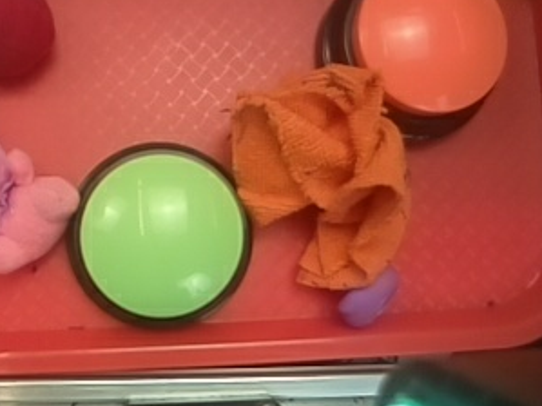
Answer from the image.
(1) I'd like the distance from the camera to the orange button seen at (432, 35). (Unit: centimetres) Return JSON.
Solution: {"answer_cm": 28.4}
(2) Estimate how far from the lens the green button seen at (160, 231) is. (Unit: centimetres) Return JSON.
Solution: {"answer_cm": 25.4}
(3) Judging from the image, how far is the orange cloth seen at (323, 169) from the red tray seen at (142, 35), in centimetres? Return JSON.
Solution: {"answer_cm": 11.3}
